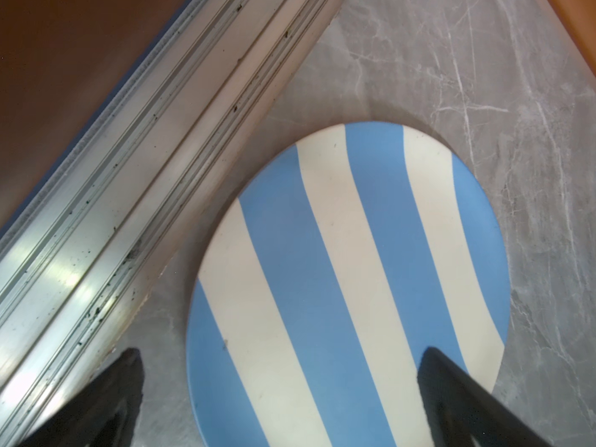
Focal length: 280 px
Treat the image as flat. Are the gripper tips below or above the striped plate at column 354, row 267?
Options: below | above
below
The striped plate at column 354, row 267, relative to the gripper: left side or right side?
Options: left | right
right
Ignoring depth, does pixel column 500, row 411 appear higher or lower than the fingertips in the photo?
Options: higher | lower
lower
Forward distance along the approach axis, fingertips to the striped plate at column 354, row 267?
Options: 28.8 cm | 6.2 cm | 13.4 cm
6.2 cm
